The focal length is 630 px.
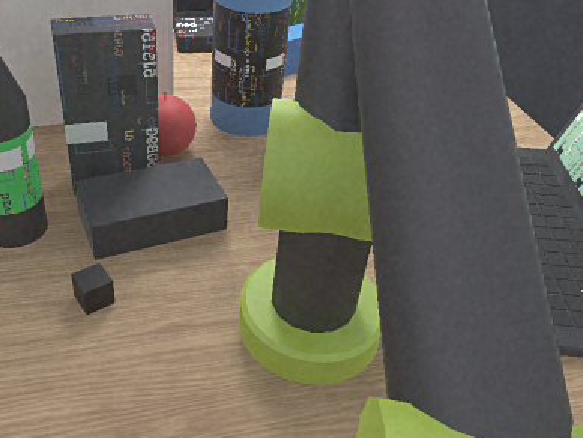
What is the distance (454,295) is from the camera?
24.6 cm

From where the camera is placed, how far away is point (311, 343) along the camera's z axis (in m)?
0.482

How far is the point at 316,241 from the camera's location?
17.10 inches

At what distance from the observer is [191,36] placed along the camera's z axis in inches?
35.79

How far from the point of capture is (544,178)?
0.732m

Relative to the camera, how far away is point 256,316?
0.496 m

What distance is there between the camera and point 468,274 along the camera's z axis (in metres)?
0.247

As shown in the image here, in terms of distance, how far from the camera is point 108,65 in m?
0.566
